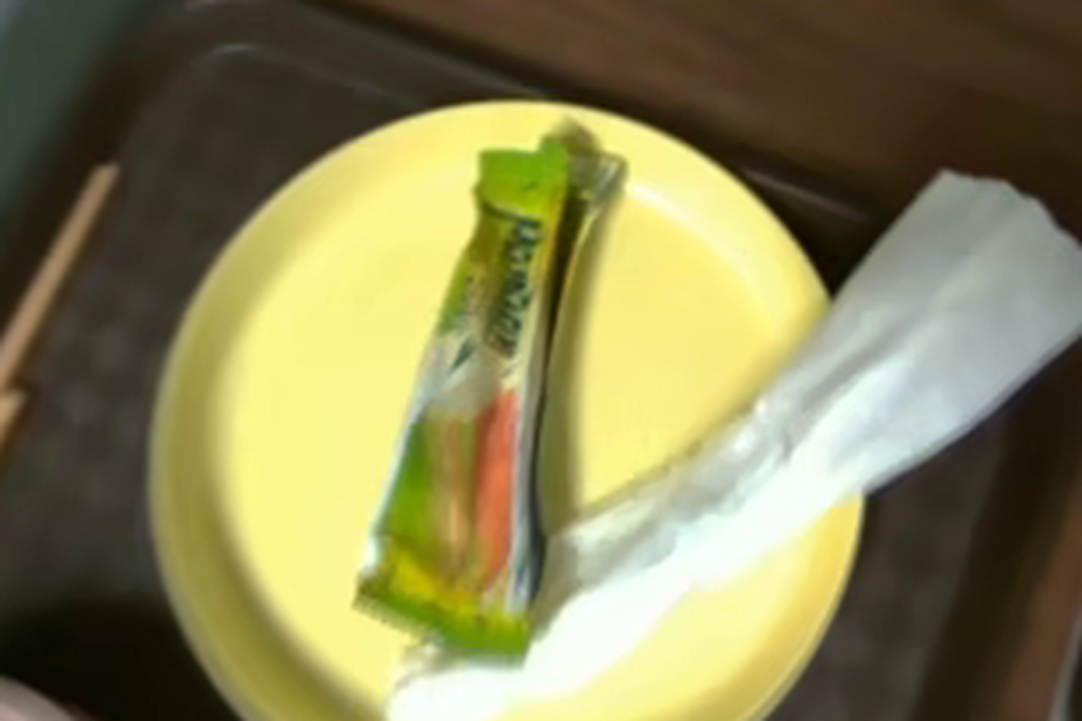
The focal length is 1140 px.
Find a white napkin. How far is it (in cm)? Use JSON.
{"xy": [968, 299], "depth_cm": 26.2}
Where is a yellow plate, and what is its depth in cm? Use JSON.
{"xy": [299, 341], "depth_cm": 32.5}
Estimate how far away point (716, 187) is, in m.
0.306
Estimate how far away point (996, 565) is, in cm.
28.8
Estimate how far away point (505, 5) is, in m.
0.352
